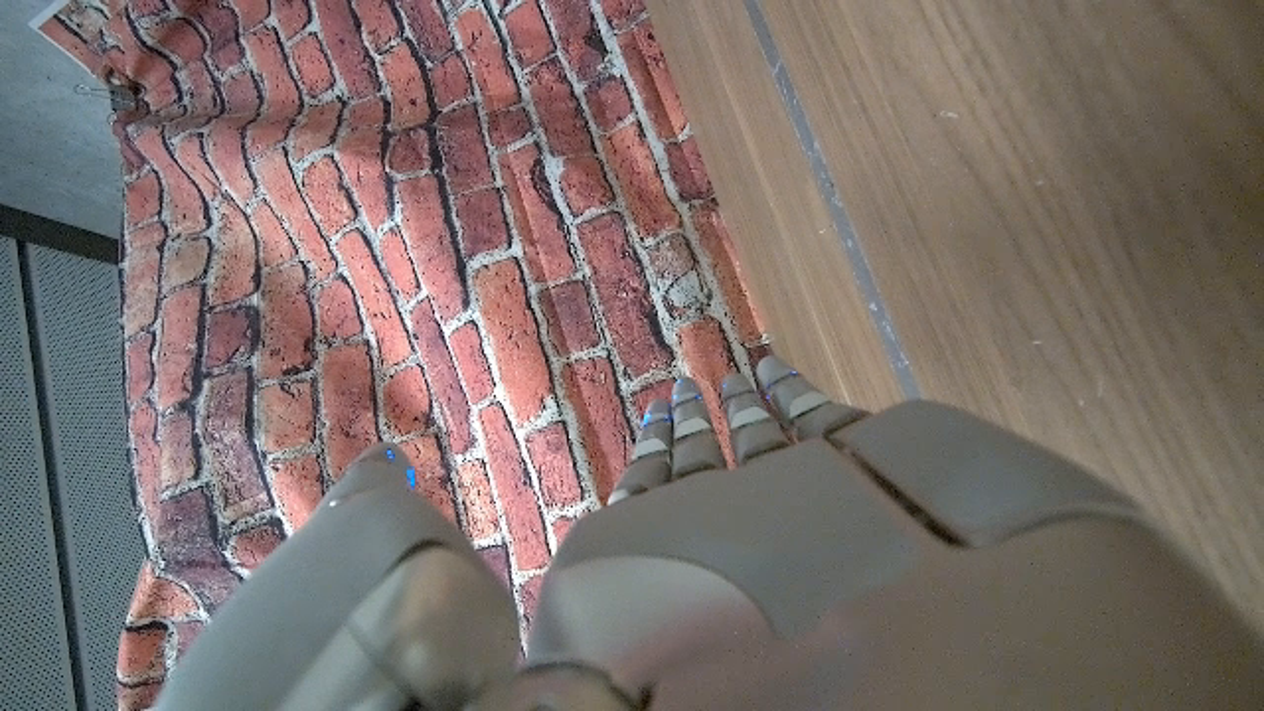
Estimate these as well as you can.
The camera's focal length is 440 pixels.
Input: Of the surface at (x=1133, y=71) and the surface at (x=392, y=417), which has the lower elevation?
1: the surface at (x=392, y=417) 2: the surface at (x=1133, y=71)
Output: 2
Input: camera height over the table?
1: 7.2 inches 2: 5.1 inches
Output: 2
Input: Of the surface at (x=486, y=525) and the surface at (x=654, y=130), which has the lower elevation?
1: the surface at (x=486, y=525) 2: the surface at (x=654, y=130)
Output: 2
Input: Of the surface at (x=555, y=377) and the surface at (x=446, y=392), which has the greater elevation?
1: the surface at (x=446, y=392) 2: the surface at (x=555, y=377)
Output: 1
